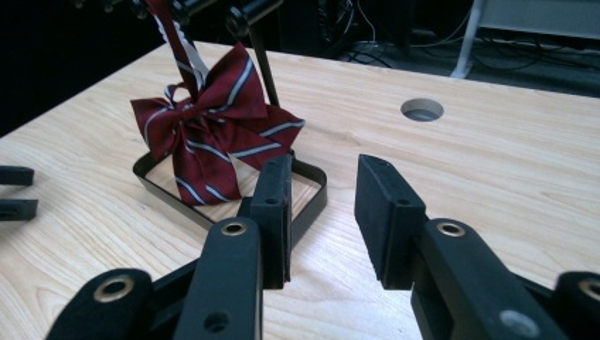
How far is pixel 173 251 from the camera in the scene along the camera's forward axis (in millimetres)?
279

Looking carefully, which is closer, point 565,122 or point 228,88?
point 228,88

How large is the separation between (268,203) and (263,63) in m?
0.18

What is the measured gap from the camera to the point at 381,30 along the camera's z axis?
1779 millimetres

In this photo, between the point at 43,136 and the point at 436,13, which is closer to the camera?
the point at 43,136

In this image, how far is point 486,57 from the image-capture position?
161.5 centimetres

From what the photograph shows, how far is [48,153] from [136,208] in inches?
8.29

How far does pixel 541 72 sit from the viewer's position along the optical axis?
1459 mm

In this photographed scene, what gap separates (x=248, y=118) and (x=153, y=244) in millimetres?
154

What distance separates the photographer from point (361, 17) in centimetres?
178.7

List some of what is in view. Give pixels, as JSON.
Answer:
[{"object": "bow tie", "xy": [210, 135]}]

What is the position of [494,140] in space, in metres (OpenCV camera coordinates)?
(0.206, -0.031, 0.320)

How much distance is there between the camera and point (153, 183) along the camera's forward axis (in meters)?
0.30

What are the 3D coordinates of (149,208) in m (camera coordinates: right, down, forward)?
(-0.156, 0.040, 0.320)

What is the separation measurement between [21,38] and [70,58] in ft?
0.35

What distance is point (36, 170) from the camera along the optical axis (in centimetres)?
39.8

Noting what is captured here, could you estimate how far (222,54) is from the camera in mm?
570

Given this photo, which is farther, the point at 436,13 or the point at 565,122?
the point at 436,13
